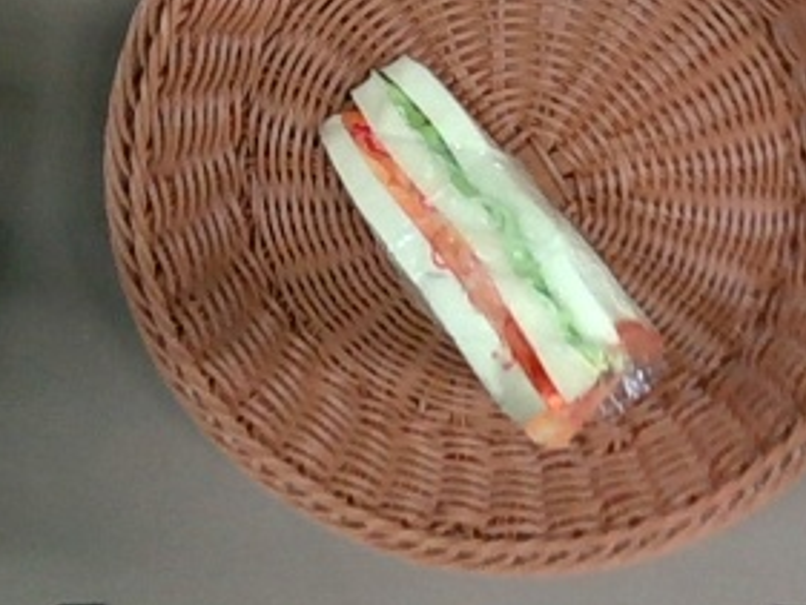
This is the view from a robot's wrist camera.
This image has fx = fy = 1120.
Prompt: If the arm's fingers were set just wide enough for the basket at <196, 81>, would they be too wide for the sandwich?
Response: Yes.

Prompt: If you could just squeeze the sandwich through an opening, would the basket at <196, 81> make it through that same opening?
Response: No.

Prompt: In normalised coordinates running from -1 at the left edge to +1 at the right edge, is the basket at <196, 81>'s horizontal coordinate negative or positive?
Response: Negative.

